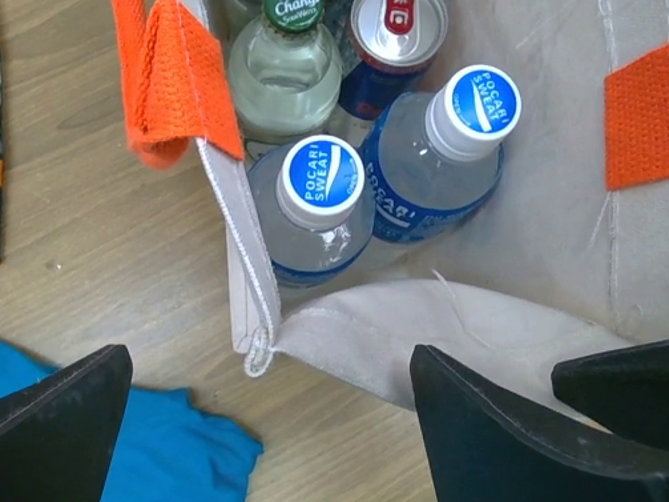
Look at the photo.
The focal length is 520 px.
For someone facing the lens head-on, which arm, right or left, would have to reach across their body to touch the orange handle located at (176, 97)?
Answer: left
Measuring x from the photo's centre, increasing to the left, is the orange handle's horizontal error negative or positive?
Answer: positive
